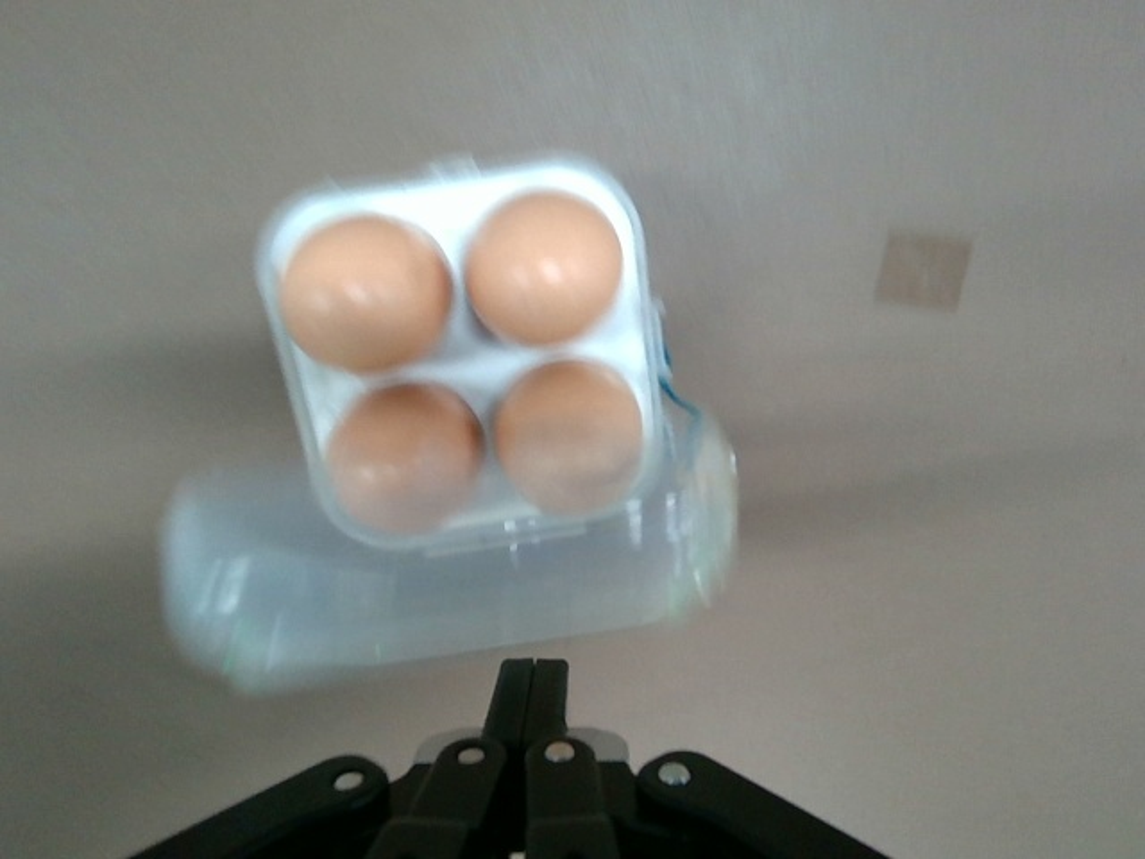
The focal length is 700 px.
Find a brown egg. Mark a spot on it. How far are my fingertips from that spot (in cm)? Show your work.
Where the fingertips would meet: pixel (534, 699), depth ~ 16.4 cm
Brown egg: pixel (367, 290), depth ~ 17.5 cm
Forward = object depth - fingertip depth = 17.5 - 16.4 = 1.1 cm
Right of the fingertips ~ -4.3 cm
Down from the fingertips ~ -9.9 cm
Total distance = sqrt(forward**2 + right**2 + down**2) = sqrt(1.1**2 + (-4.3)**2 + (-9.9)**2) = 10.8 cm
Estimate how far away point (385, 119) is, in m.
0.20
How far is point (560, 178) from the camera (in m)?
0.20
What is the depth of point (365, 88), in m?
0.20
